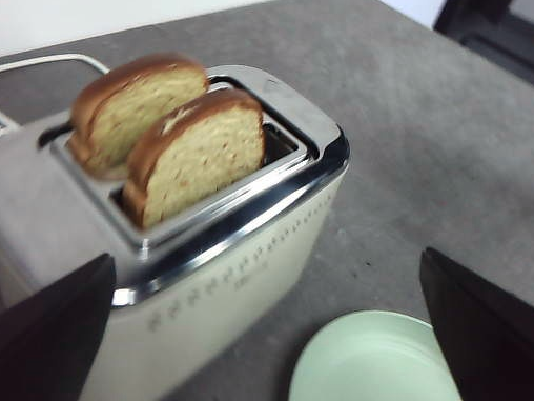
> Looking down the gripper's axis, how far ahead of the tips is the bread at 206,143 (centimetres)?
Something like 18.0 centimetres.
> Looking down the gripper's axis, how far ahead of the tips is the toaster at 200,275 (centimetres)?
Something like 13.2 centimetres.
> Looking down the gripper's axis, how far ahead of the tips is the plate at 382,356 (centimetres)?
Something like 24.3 centimetres.
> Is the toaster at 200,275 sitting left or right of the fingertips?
The toaster at 200,275? left.
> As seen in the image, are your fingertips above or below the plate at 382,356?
In the image, the fingertips are above the plate at 382,356.
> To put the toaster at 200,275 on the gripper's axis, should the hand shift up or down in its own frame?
Go down.
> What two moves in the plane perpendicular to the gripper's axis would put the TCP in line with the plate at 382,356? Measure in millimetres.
You'd move 103 millimetres right and 263 millimetres down.
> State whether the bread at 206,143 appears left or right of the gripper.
It's left for the bread at 206,143.
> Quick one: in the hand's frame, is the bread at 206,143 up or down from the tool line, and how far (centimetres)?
The gripper should go 3.2 centimetres down.
